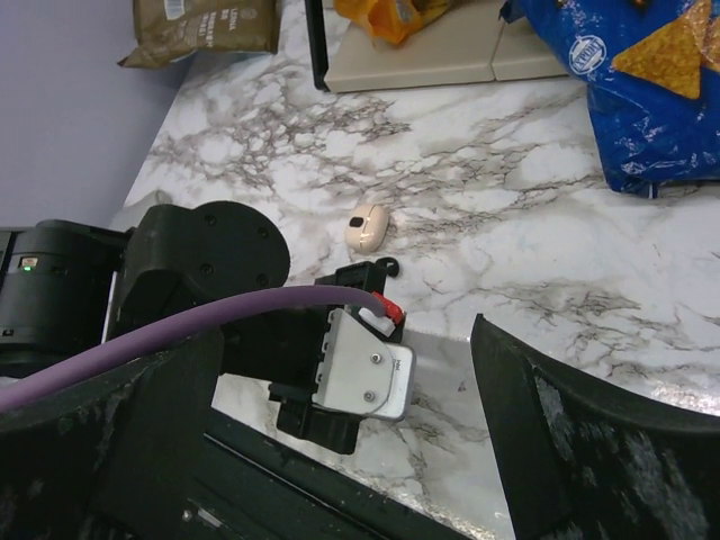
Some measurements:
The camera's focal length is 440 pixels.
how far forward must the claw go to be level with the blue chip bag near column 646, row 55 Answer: Around 25.8 cm to go.
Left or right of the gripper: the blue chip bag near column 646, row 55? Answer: The blue chip bag near column 646, row 55? right.
